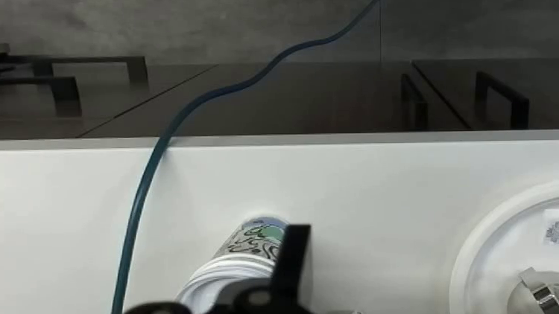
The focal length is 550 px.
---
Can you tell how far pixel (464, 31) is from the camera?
1.233 meters.

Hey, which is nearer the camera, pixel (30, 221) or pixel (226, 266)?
Pixel (226, 266).

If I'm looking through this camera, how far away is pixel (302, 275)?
0.130 meters.

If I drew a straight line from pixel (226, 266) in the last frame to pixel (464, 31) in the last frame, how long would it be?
1.031 meters.

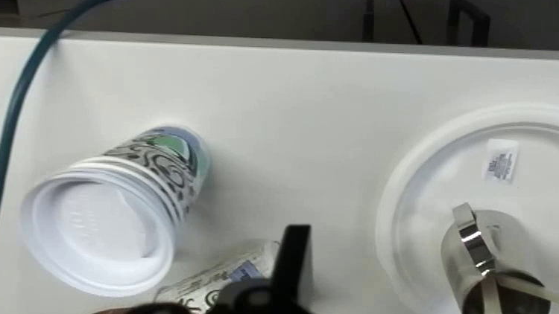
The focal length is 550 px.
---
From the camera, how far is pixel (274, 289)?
0.120 meters.

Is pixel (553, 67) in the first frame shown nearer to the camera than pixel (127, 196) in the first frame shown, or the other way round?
Pixel (127, 196) in the first frame shown.

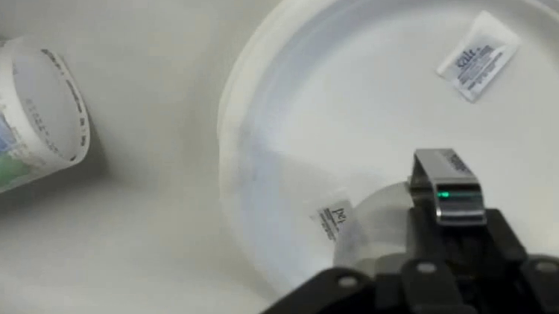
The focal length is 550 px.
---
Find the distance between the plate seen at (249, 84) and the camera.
0.265 meters.

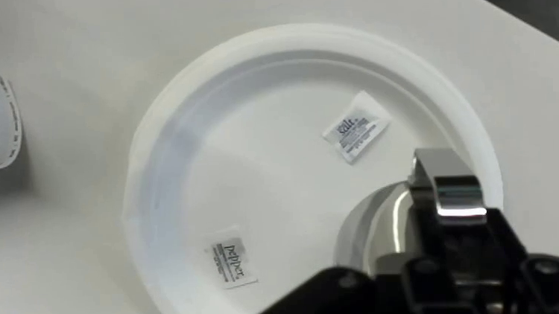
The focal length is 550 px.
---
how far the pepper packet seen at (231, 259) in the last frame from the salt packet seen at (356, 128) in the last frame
0.116 meters.

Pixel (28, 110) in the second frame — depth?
0.480 meters.

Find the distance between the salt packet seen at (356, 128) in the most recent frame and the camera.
0.325 meters.

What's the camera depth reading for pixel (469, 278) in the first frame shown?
0.491 meters.

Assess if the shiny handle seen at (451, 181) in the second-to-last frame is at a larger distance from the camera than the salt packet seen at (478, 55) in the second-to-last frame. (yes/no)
No.

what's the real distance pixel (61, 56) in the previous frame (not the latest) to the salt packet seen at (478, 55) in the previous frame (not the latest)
0.206 meters.

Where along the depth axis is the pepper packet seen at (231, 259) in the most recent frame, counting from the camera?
0.354 meters.

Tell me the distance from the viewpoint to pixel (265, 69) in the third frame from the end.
0.437 meters.

